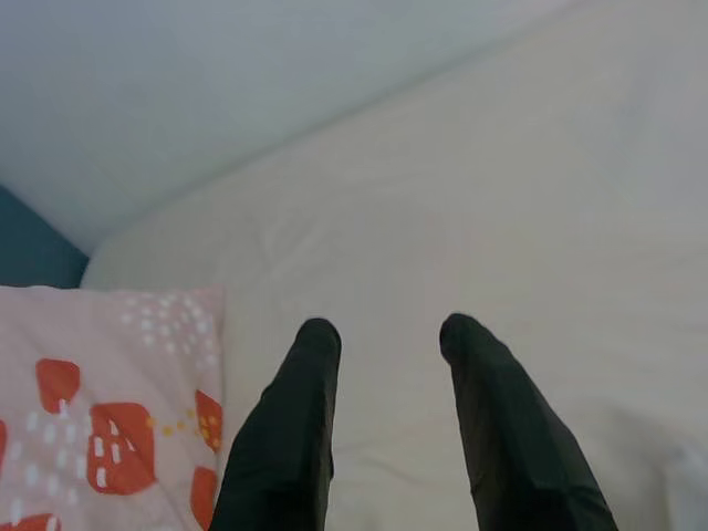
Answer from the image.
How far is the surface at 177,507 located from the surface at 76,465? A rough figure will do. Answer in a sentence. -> It comes to 9 cm.
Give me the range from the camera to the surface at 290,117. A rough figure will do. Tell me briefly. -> Close to 82 cm.
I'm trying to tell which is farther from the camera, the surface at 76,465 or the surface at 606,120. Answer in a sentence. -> It's the surface at 606,120.
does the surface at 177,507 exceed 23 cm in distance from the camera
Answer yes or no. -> Yes
